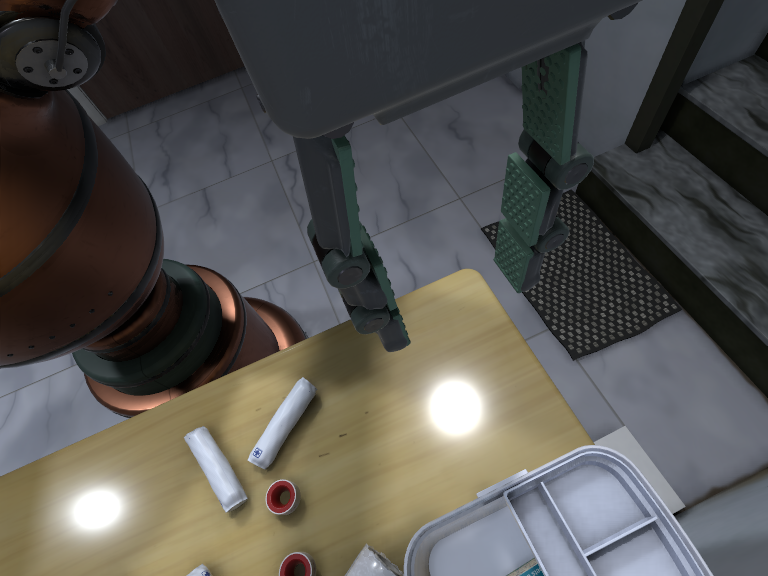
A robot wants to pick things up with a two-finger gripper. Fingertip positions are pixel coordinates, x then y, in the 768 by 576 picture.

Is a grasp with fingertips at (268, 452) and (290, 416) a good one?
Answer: No

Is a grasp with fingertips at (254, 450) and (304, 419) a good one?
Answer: No

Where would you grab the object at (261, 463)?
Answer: [[271, 414], [302, 433]]

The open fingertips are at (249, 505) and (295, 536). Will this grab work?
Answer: No

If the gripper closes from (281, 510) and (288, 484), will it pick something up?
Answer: No

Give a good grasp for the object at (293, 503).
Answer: [[277, 526], [292, 470]]

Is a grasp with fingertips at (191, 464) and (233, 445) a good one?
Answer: Yes

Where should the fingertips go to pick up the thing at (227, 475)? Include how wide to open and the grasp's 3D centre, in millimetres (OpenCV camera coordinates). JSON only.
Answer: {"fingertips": [[201, 481], [236, 452]], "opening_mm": 47, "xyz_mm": [-186, 202, 486]}

